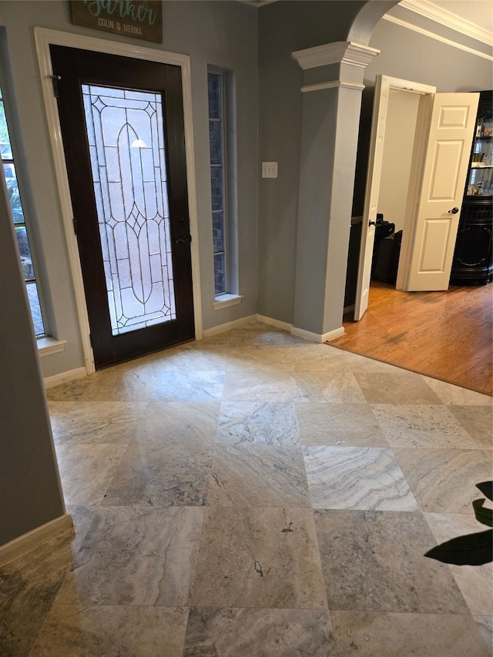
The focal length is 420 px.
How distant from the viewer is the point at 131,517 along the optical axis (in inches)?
68.5

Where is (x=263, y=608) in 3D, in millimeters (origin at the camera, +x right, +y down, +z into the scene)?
(54, 910, 1375)

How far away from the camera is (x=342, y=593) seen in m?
1.42

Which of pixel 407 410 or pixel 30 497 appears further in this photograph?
pixel 407 410

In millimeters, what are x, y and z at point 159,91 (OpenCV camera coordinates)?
(-585, -1602, 2854)

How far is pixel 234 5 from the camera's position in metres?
3.10

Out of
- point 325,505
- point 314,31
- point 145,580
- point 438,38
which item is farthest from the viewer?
point 438,38

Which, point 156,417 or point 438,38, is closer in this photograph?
point 156,417

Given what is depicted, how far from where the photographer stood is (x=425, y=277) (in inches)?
193

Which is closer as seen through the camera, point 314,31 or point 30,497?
point 30,497

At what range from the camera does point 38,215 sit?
2.48m

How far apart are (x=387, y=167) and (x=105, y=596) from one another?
6213 mm

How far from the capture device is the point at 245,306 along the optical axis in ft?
12.8

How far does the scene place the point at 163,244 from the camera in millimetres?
3137

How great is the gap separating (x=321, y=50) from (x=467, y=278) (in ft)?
11.2

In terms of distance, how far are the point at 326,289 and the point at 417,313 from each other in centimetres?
133

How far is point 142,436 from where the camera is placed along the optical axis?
227 cm

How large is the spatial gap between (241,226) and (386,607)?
2912 millimetres

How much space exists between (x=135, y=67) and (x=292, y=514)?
2.76 metres

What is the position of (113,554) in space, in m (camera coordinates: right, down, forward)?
(-0.49, 0.84, 1.57)

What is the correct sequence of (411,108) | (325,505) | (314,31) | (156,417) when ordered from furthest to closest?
(411,108) > (314,31) > (156,417) > (325,505)

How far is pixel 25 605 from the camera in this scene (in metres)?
1.39

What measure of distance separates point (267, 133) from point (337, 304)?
4.97 ft
